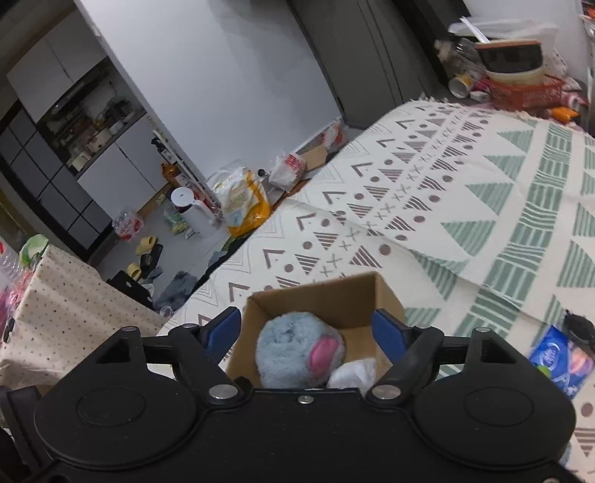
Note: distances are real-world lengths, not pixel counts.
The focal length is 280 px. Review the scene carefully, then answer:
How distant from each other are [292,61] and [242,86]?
0.333m

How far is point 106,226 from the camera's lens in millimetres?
2379

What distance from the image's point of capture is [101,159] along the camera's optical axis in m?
1.764

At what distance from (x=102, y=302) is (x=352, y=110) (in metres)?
1.549

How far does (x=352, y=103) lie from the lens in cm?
144.5

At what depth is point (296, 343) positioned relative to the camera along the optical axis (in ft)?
0.846

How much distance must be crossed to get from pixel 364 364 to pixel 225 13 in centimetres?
146.6

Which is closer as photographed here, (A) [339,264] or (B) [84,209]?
(A) [339,264]

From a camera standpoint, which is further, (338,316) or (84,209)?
(84,209)

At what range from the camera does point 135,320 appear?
66.8 cm

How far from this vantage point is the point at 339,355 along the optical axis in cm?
27.6

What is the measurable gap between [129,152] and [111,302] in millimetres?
1838

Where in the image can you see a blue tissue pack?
(558,359)

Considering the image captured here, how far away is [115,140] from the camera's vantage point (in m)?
1.776

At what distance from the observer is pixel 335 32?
108.0 centimetres

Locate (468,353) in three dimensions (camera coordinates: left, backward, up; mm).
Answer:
(-49, -69, -33)

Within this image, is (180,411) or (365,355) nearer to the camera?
(180,411)

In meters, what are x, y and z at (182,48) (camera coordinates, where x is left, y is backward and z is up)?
(0.551, -0.922, 0.879)
